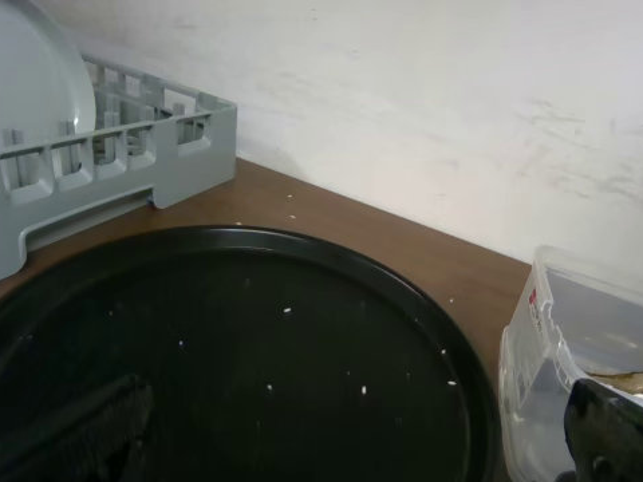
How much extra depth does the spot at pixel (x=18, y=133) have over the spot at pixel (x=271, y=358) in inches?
Close to 4.2 in.
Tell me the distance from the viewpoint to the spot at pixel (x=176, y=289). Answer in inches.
Approximately 15.5 in.
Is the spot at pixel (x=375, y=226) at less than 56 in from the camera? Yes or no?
yes
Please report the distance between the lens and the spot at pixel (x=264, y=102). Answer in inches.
The spot at pixel (x=264, y=102) sits about 26.4 in away.
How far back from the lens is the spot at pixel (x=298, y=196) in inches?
Around 24.9 in.
